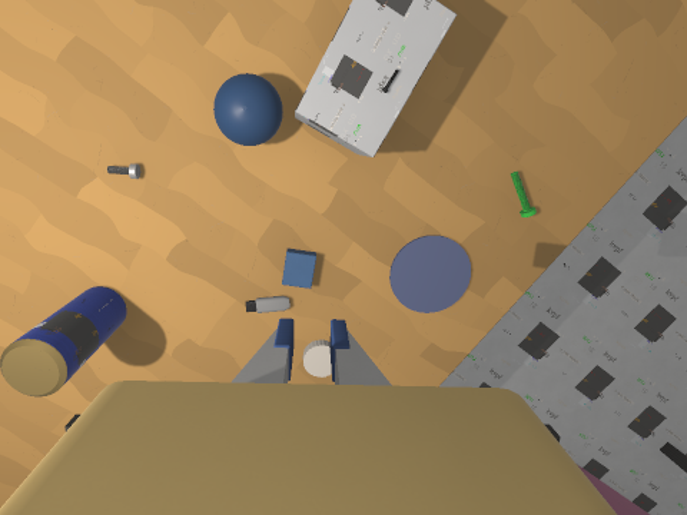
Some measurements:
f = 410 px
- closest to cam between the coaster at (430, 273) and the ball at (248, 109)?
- The ball is closest.
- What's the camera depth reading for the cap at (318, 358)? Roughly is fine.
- The depth is 47 centimeters.
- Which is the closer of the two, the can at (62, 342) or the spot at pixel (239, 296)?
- Pretty sure it's the can at (62, 342).
